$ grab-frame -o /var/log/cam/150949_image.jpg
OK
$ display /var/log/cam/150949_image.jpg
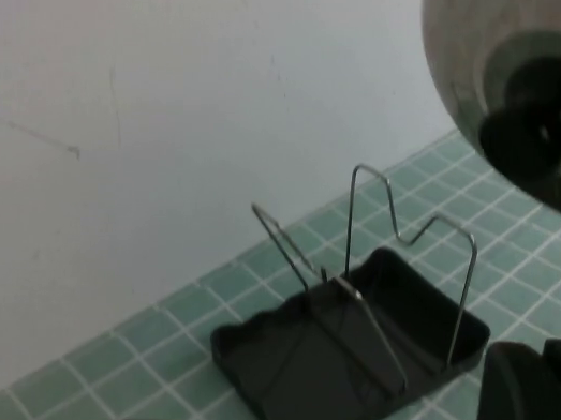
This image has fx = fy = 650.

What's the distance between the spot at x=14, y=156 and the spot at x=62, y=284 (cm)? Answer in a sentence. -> The Euclidean distance from the spot at x=14, y=156 to the spot at x=62, y=284 measures 12.8 centimeters.
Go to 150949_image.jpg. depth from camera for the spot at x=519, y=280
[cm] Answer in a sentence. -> The distance between the camera and the spot at x=519, y=280 comes out to 66.1 centimeters.
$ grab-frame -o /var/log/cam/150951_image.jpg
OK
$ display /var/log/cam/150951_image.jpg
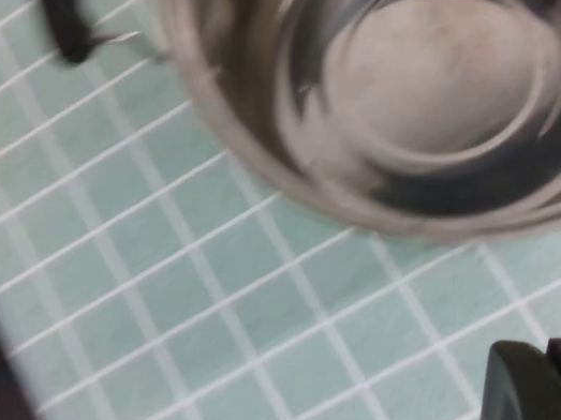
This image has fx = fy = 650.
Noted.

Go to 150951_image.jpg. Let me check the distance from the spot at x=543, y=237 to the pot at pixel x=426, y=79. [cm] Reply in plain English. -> Straight-line distance, the spot at x=543, y=237 to the pot at pixel x=426, y=79: 11.0 centimeters.
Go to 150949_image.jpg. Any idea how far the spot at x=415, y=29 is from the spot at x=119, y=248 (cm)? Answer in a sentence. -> A string stretched from the spot at x=415, y=29 to the spot at x=119, y=248 would measure 41.4 centimeters.
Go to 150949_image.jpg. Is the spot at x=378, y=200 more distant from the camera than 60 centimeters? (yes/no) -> yes
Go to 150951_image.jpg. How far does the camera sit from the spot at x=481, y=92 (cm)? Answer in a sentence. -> Measured from the camera, the spot at x=481, y=92 is 37.0 centimeters away.
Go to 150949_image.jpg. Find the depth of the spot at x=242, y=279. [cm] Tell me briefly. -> The spot at x=242, y=279 is at a depth of 66.5 centimeters.
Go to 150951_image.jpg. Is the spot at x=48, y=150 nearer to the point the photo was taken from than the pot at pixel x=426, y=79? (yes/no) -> no
